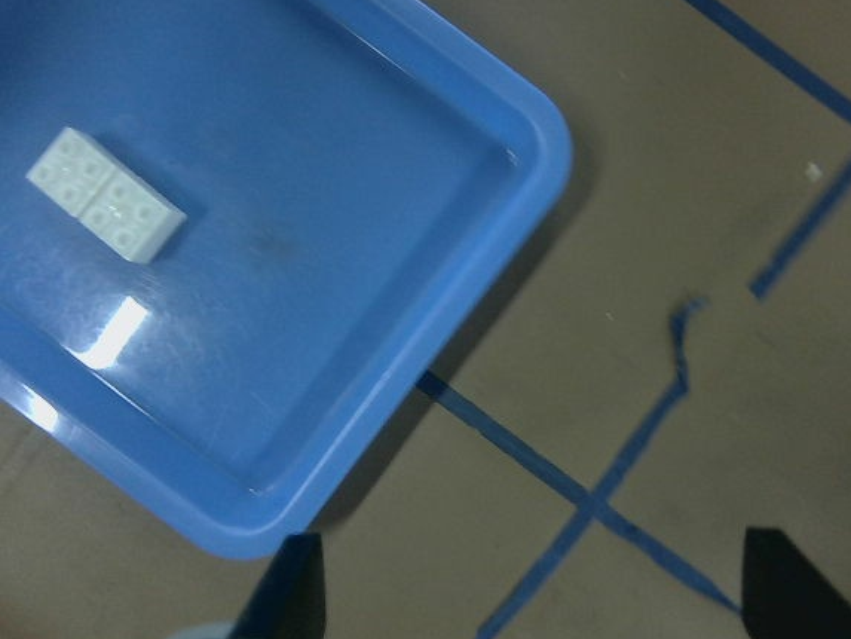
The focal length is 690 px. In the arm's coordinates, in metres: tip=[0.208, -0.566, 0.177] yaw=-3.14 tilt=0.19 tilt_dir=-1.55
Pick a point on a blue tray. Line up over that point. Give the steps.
Blue tray: at (358, 164)
Spot straight below the gripper: (508, 444)
Gap right in the picture ≈ -0.072 m
Gap up in the picture ≈ 0.142 m
Picture right, in the arm's axes = (cos(yaw), sin(yaw)) = (cos(-3.14), sin(-3.14)) = (-1.000, -0.002)
Picture up, in the arm's axes = (-sin(yaw), cos(yaw)) = (0.002, -1.000)
Move = gap right * picture right + gap up * picture up = -0.072 * (-1.000, -0.002) + 0.142 * (0.002, -1.000) = (0.072, -0.142) m
New position = tip + move = (0.208, -0.566) + (0.072, -0.142) = (0.280, -0.708) m
Distance to move = sqrt(0.072^2 + (-0.142)^2) = 0.159 m
Lined up already (within 0.02 m)? 0.159 >= 0.02, so no
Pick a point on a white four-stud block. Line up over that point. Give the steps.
White four-stud block: at (83, 179)
Spot straight below the gripper: (508, 444)
Gap right in the picture ≈ -0.200 m
Gap up in the picture ≈ 0.133 m
Picture right, in the arm's axes = (cos(yaw), sin(yaw)) = (cos(-3.14), sin(-3.14)) = (-1.000, -0.002)
Picture up, in the arm's axes = (-sin(yaw), cos(yaw)) = (0.002, -1.000)
Move = gap right * picture right + gap up * picture up = -0.200 * (-1.000, -0.002) + 0.133 * (0.002, -1.000) = (0.200, -0.133) m
New position = tip + move = (0.208, -0.566) + (0.200, -0.133) = (0.408, -0.699) m
Distance to move = sqrt(0.200^2 + (-0.133)^2) = 0.240 m
Lined up already (within 0.02 m)? 0.240 >= 0.02, so no
